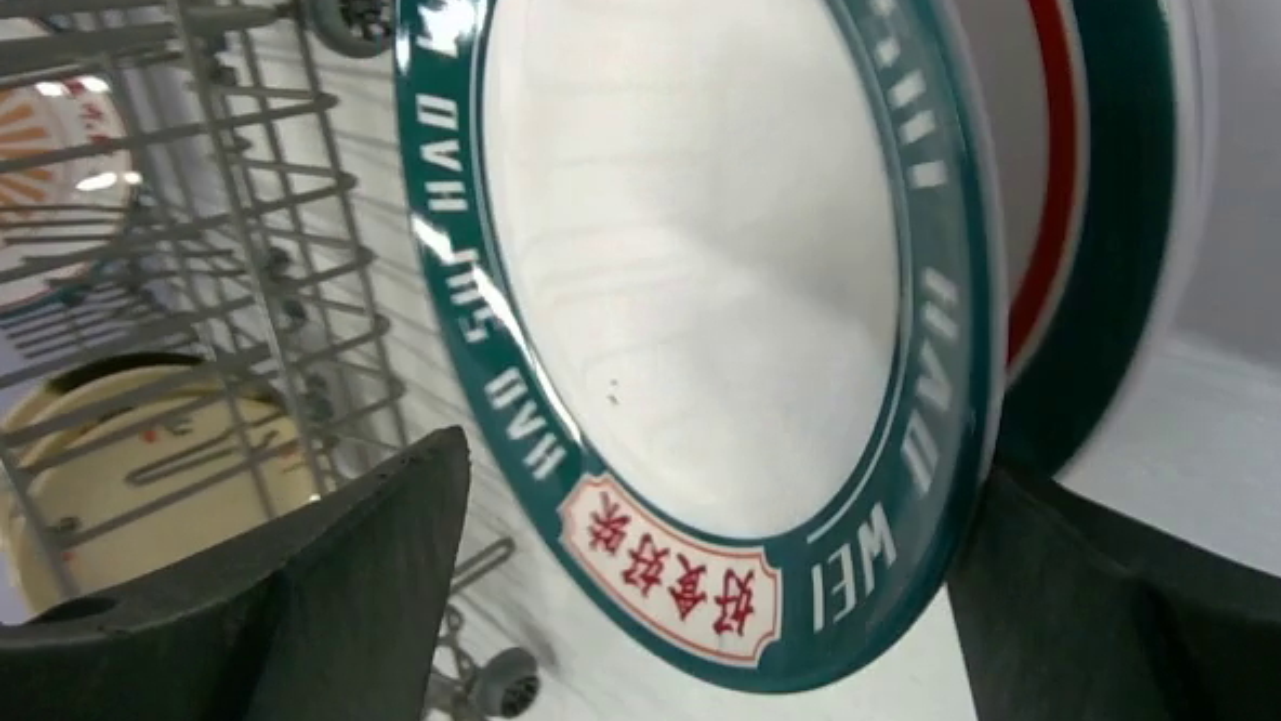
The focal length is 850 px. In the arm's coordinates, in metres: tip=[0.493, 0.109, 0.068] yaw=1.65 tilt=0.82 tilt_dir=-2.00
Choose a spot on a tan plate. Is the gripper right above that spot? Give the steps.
Tan plate: at (137, 470)
Going straight down, the gripper lands at: (912, 305)
Offset right in the picture ≈ -0.351 m
Offset up in the picture ≈ -0.169 m
Picture right, in the arm's axes = (cos(yaw), sin(yaw)) = (cos(1.65), sin(1.65)) = (-0.079, 0.997)
Picture up, in the arm's axes = (-sin(yaw), cos(yaw)) = (-0.997, -0.079)
Move = offset right * picture right + offset up * picture up = -0.351 * (-0.079, 0.997) + (-0.169) * (-0.997, -0.079) = (0.196, -0.337) m
Goal = tip + move = (0.493, 0.109) + (0.196, -0.337) = (0.689, -0.228) m
Length of the move = sqrt(0.196^2 + (-0.337)^2) = 0.390 m
Lined up (within 0.02 m)? 0.390 >= 0.02, so no
